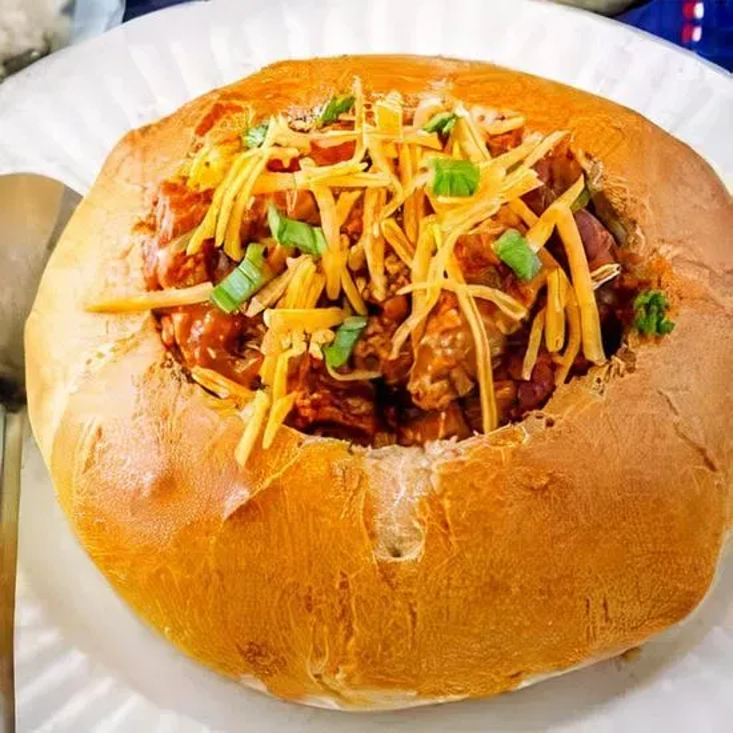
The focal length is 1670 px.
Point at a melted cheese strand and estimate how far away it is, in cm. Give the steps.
Position in the image: (480, 352)
Edge pixels: (453, 257), (495, 429)
Size in the image = √((495 - 453)² + (429 - 257)²) = 177 px
Actual size ≈ 3.6 cm
Distance = focal length × actual size / size in the image = 1670 × 3.6 / 177 = 34.0 cm
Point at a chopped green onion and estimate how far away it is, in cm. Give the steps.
Position in the image: (243, 280)
Edge pixels: (219, 308), (264, 247)
Size in the image = √((264 - 219)² + (308 - 247)²) = 76 px
Actual size ≈ 1.6 cm
Distance = focal length × actual size / size in the image = 1670 × 1.6 / 76 = 35.2 cm
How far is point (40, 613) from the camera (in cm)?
38.9
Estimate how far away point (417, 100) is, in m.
0.390
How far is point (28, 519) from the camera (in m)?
0.410
